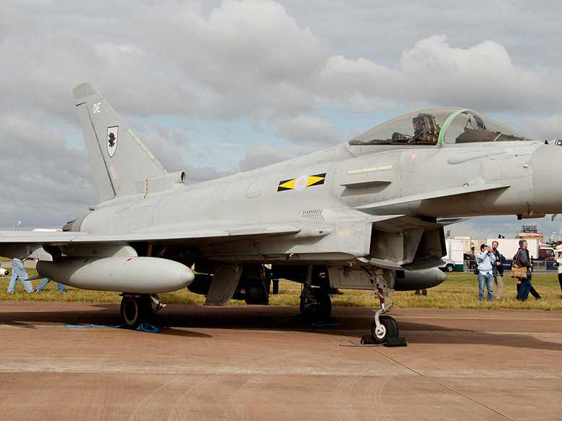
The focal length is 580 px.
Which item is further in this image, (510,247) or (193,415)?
(510,247)

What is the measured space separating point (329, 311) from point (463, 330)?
2.63 m

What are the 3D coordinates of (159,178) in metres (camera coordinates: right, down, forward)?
(-2.72, -0.72, 12.97)

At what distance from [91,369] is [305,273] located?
567cm

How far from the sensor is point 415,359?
24.2 ft

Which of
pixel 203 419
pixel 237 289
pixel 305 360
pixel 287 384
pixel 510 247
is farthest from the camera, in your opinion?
pixel 510 247

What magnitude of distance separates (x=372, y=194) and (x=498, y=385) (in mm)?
3567

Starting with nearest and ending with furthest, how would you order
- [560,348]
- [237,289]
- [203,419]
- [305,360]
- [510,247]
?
1. [203,419]
2. [305,360]
3. [560,348]
4. [237,289]
5. [510,247]

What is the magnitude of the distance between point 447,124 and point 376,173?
1.23 m

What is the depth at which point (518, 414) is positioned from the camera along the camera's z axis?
185 inches

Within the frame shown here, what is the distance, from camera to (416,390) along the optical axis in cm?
557

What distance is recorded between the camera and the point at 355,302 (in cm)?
1674

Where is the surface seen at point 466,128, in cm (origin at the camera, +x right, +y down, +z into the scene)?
(265, -118, 833)

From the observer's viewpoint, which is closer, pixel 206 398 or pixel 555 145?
pixel 206 398

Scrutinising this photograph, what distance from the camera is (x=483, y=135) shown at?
818 cm

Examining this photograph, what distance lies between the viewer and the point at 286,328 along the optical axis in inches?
434

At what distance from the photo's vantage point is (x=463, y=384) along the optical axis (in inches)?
233

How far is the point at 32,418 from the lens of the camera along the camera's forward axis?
4.35 metres

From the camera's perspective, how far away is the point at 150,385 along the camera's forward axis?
561 centimetres

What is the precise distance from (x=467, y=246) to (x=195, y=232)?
59033 millimetres

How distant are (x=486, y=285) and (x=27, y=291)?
13.9 m

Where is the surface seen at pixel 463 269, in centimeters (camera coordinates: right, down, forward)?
(1516, 492, 4832)

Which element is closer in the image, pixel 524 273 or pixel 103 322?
pixel 103 322
